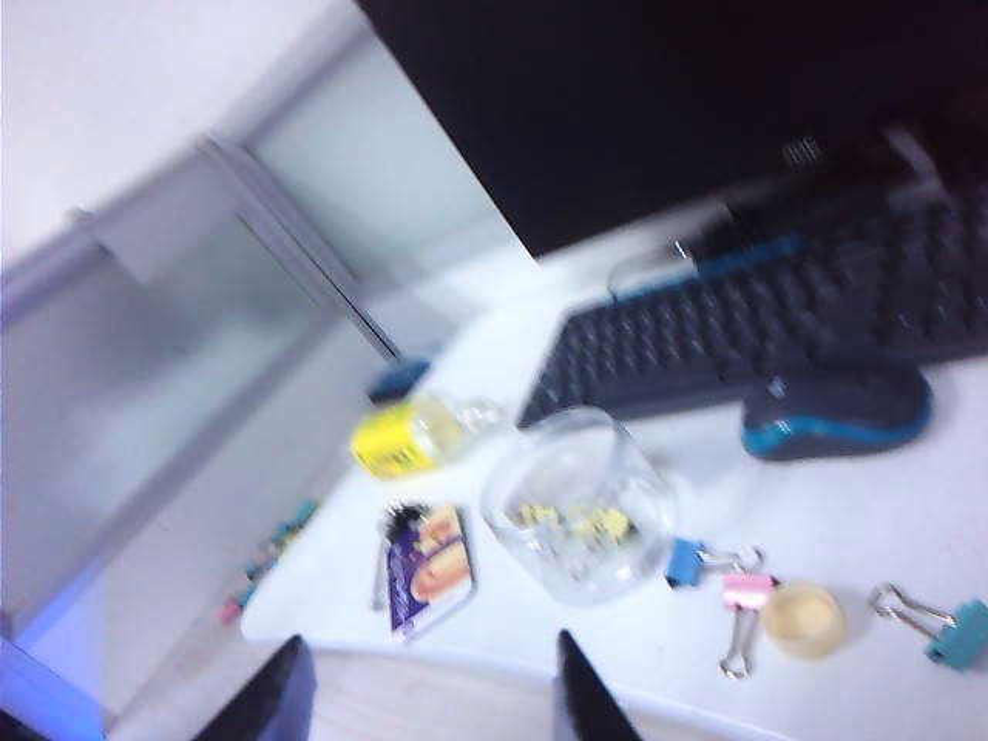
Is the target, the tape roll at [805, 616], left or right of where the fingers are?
right

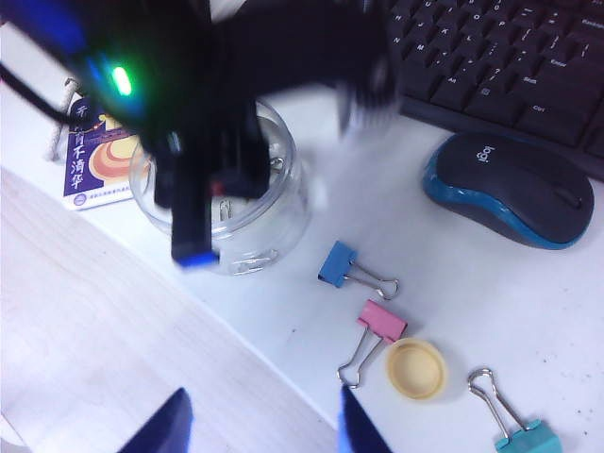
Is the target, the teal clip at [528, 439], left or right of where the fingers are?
right

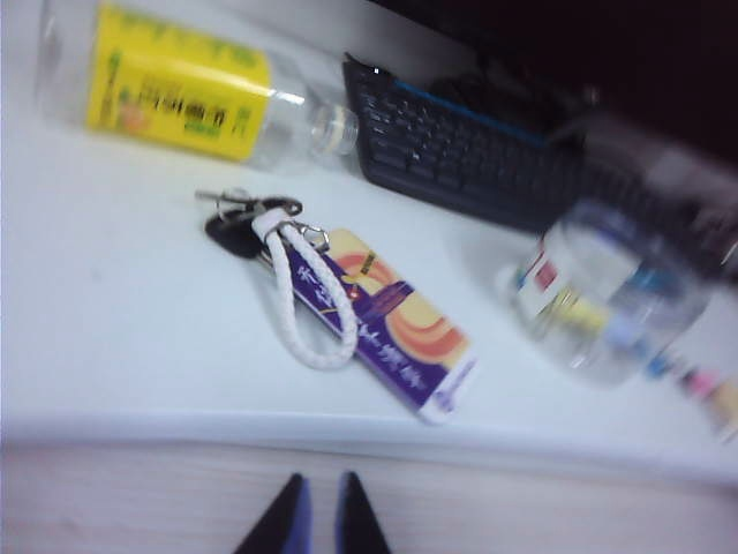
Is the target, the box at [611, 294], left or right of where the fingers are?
right

